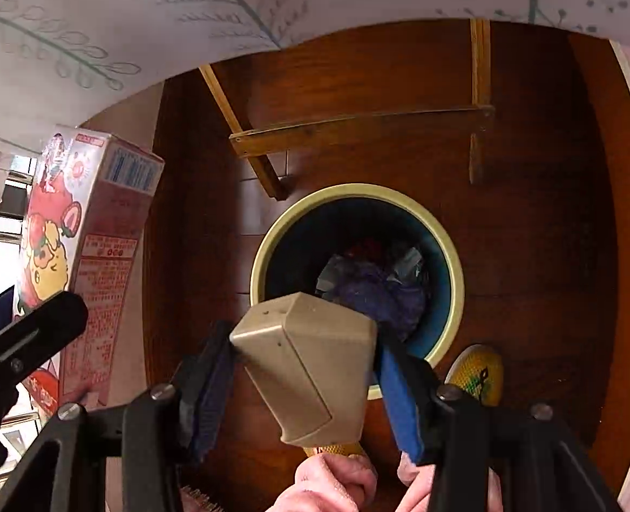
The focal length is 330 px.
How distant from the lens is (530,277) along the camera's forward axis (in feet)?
1.656

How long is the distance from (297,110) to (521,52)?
1.742 feet

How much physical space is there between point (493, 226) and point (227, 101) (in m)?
0.498

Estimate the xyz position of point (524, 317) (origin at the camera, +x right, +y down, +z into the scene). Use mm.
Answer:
(380, 114, 505)

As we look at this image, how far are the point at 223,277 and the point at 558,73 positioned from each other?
0.870 meters

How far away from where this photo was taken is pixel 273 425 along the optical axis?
63.0cm

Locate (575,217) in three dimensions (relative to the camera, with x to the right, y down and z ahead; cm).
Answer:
(49.3, -6.6, 47.6)

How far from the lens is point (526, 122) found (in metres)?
0.511

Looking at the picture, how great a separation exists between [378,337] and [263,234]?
573 mm

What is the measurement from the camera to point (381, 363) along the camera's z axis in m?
0.108

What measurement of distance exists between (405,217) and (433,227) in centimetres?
5.1

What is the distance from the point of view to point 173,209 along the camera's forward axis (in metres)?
0.732

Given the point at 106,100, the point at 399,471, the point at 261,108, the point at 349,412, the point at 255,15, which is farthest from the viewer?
the point at 261,108

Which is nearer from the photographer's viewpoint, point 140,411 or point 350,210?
point 140,411

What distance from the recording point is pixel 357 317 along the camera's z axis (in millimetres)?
113

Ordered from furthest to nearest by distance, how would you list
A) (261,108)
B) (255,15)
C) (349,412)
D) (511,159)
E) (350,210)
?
(261,108) → (511,159) → (350,210) → (349,412) → (255,15)

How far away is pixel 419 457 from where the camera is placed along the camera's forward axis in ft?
0.218

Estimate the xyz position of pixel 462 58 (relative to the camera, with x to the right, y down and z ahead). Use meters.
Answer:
(0.318, -0.415, 0.560)

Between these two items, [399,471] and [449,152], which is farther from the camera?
[449,152]

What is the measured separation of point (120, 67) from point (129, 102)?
1.986ft

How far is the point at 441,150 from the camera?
563 millimetres

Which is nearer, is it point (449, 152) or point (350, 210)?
point (350, 210)

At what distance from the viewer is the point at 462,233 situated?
0.548 meters
